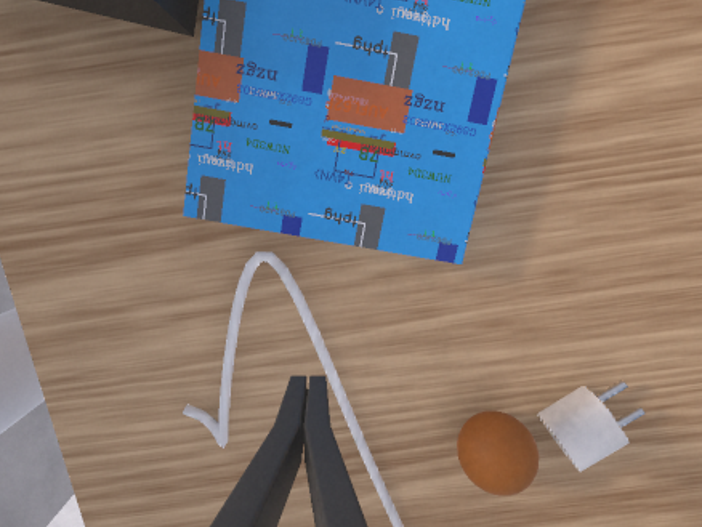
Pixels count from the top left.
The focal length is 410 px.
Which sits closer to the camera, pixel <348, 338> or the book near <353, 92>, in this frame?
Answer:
The closer one is the book near <353, 92>.
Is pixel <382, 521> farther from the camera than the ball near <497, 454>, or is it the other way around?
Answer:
Probably pixel <382, 521>.
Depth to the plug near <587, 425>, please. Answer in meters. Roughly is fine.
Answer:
0.21 m from the camera.
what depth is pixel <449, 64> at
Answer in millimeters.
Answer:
Estimated at 171 mm.
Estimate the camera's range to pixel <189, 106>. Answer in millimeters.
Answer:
193 mm.
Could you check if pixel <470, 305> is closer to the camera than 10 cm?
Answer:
no
